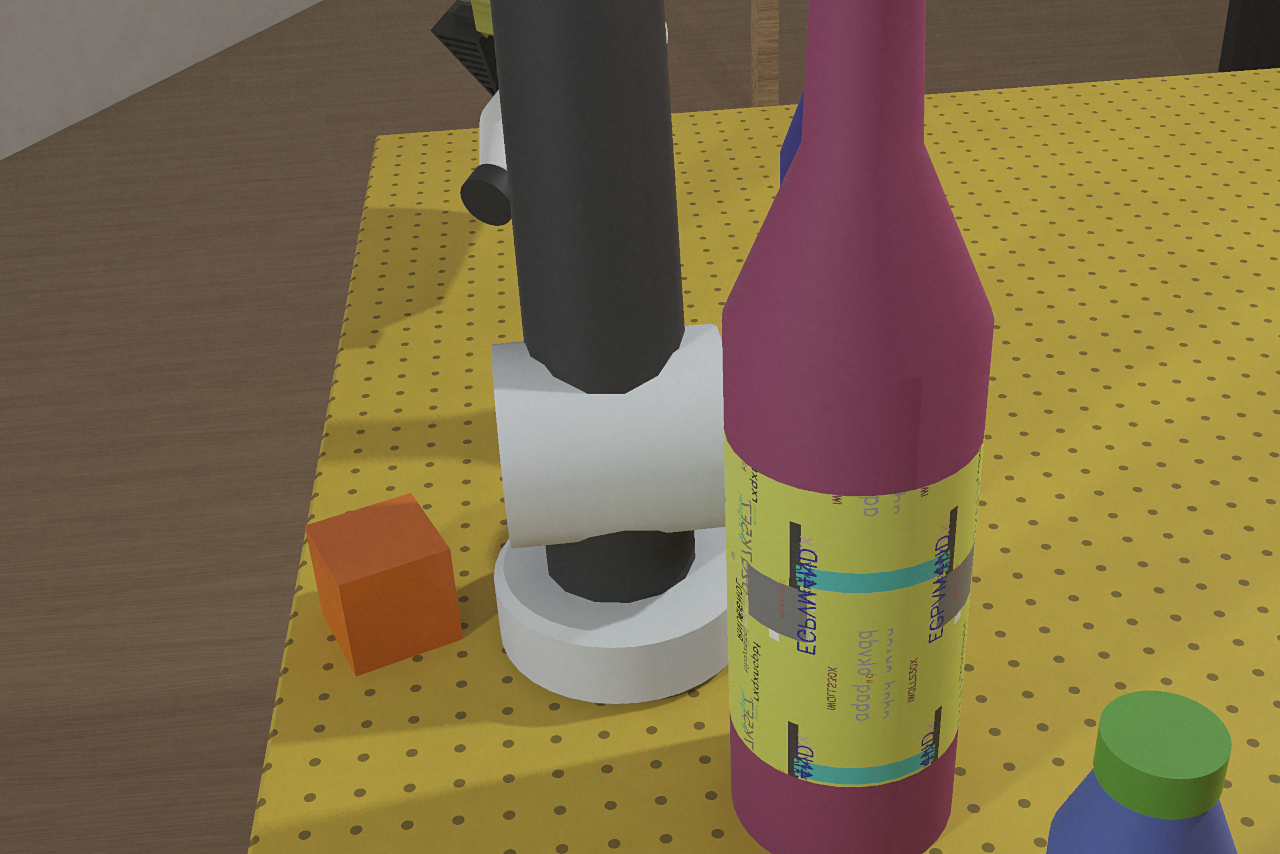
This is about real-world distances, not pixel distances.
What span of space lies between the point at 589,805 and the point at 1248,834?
22.0 cm

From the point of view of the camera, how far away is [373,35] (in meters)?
4.367

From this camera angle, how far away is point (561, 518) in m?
0.527

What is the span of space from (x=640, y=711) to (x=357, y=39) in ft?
13.324

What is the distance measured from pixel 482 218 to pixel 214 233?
101.93 inches

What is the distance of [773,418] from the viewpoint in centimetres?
40.7

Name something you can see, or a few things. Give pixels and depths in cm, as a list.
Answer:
- cube (384, 583): 56.8 cm

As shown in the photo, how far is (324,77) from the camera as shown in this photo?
13.328ft

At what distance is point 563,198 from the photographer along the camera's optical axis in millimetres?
498

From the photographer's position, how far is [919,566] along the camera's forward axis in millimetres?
426

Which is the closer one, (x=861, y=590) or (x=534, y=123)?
(x=861, y=590)

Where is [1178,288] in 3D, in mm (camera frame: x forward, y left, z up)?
(826, -297, 76)

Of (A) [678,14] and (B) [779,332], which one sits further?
(A) [678,14]

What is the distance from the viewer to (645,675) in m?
0.551

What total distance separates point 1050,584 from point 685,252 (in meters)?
0.359

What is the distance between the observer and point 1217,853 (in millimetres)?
358

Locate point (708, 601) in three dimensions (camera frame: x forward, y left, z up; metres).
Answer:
(0.556, -0.025, -0.065)
